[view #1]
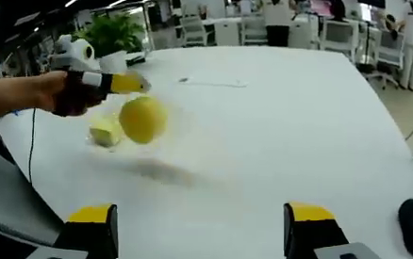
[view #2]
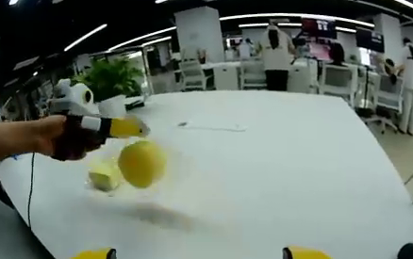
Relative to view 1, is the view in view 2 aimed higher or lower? higher
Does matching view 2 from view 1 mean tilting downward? no
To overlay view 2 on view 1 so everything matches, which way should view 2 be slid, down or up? up
